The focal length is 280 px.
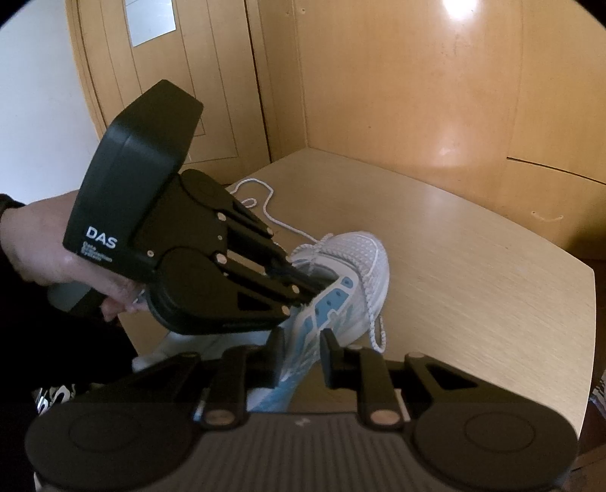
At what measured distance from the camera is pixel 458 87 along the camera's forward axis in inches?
13.71

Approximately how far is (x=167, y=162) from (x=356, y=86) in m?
0.483

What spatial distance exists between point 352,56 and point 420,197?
28.0 cm

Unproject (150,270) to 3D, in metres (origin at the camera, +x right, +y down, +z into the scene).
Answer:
(-0.065, 0.003, 0.109)

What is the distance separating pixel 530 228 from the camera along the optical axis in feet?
1.597

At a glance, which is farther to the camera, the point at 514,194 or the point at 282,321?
the point at 514,194

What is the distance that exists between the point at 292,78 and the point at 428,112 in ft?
1.002

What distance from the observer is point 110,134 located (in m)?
0.065

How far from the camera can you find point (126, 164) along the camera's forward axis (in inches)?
2.87

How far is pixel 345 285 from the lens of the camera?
21.9cm

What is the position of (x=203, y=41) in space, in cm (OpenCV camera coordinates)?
(-33.8, -76.3, 70.4)

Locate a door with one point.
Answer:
(170, 76)

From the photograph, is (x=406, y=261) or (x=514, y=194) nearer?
(x=406, y=261)

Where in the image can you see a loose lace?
(264, 204)

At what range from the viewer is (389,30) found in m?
0.327

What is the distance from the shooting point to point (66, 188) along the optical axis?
1018mm

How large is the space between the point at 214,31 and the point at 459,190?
2.959 ft

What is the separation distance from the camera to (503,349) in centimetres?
22.6

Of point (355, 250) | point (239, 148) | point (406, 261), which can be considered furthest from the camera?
point (239, 148)
